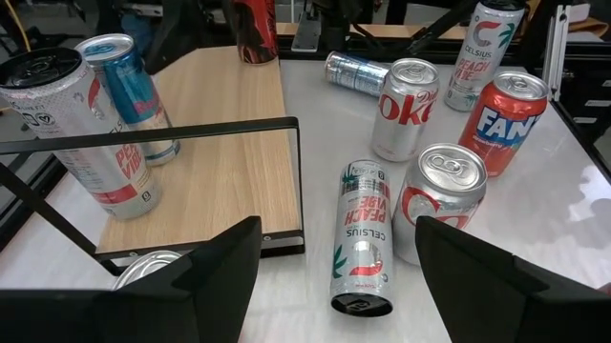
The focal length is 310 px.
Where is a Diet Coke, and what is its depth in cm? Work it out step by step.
Pixel: (406, 108)
Edges: (391, 161), (418, 59)
Size in the image = sqrt((418 - 391)**2 + (161 - 59)**2) = 106 px
Real size ~ 12.8 cm
Distance from the camera = focal length * real size / size in the image = 310 * 12.8 / 106 = 37.4 cm
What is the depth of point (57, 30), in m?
2.661
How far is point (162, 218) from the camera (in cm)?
30.7
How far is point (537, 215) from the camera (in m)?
0.357
